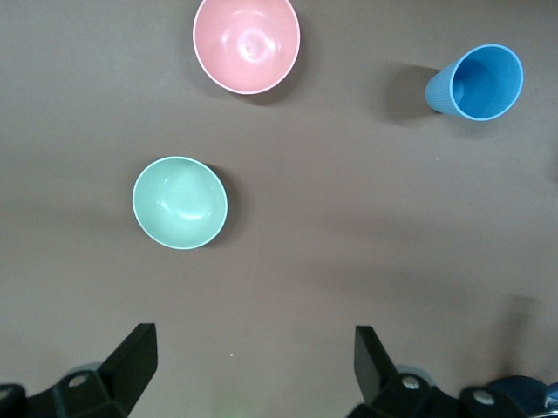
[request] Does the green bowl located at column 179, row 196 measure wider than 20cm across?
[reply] no
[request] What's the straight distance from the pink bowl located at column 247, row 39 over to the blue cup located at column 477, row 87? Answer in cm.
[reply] The straight-line distance between the pink bowl located at column 247, row 39 and the blue cup located at column 477, row 87 is 31.9cm.
